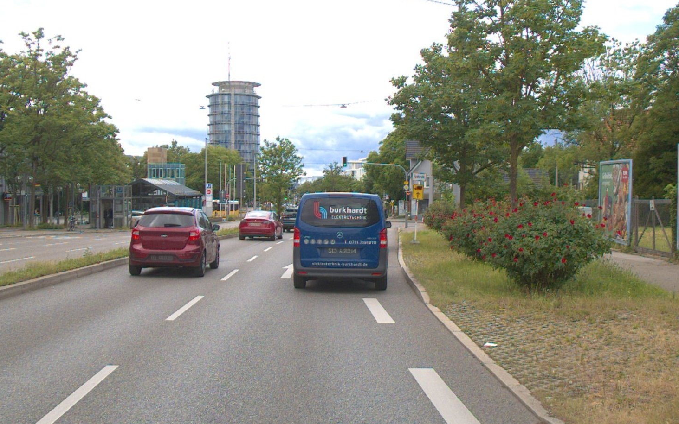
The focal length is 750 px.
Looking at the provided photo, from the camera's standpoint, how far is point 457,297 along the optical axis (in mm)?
13240

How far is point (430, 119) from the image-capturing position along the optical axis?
30.3 m

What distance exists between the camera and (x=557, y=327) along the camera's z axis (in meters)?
9.71

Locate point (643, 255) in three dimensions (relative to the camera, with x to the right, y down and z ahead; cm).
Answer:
(939, 129, 2338)

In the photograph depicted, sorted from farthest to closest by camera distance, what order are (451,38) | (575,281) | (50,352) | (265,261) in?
1. (265,261)
2. (451,38)
3. (575,281)
4. (50,352)

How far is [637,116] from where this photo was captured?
188 feet

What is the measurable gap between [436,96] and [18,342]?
24.1 meters

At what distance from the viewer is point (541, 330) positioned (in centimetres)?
957

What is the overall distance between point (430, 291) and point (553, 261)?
7.33ft

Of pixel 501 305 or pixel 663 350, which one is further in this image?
pixel 501 305

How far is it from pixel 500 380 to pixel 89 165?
204 feet

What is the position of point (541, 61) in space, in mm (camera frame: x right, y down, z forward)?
(3766, -2676, 14061)

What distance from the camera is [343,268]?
13.9 m

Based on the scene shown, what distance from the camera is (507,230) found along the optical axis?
43.2ft

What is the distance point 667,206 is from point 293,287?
495 inches

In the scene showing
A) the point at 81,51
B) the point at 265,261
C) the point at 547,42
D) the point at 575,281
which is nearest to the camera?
the point at 575,281

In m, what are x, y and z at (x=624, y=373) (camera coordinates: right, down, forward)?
(2.56, 1.39, 6.80)

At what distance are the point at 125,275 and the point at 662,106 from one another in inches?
1681

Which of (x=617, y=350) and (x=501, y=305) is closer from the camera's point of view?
(x=617, y=350)

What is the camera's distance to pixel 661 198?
2262cm

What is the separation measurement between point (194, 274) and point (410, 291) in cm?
470

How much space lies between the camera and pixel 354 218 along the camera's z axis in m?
13.9

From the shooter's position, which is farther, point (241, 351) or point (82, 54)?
point (82, 54)
